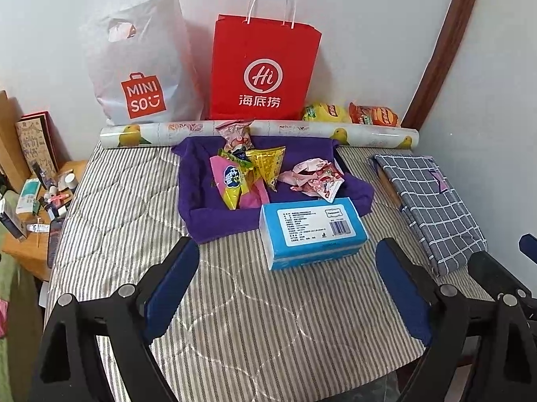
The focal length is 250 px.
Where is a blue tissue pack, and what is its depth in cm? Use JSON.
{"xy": [306, 231], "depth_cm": 34.6}
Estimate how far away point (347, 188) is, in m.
0.482
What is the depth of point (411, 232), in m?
0.461
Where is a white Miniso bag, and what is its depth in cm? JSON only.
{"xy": [142, 72], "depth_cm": 39.2}
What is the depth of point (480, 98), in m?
0.537
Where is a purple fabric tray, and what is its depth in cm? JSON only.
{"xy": [208, 219], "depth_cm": 35.4}
